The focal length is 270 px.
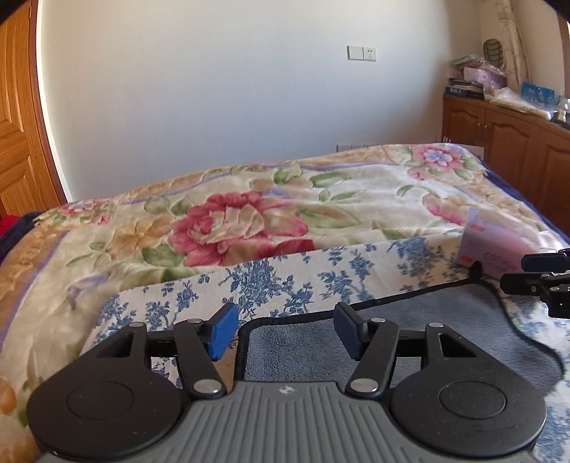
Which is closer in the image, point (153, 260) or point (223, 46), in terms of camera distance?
point (153, 260)

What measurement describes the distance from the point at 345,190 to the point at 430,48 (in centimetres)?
146.2

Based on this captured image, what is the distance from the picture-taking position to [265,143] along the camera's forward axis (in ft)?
4.626

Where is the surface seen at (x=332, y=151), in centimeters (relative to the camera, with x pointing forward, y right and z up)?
(148.7, 26.5, 56.0)

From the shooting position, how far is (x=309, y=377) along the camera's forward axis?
20.3cm

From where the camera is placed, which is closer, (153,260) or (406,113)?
(153,260)

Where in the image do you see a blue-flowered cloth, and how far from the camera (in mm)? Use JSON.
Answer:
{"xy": [285, 278], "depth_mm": 332}

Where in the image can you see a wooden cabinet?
(505, 142)

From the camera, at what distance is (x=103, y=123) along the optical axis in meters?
1.151

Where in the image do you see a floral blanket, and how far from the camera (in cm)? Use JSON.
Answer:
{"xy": [249, 221], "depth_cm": 50.6}

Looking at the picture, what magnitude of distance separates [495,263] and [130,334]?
15.07 inches

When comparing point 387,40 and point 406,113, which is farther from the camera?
point 406,113

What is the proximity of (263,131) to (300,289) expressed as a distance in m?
1.268

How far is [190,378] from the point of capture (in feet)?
0.202

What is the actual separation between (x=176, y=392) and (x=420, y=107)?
5.986ft

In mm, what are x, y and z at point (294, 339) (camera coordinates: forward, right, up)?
(239, 6, -88)

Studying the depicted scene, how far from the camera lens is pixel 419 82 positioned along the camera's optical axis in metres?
1.271

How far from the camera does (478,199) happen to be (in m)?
0.519

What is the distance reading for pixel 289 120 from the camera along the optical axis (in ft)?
4.448

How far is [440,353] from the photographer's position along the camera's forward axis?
0.230 ft
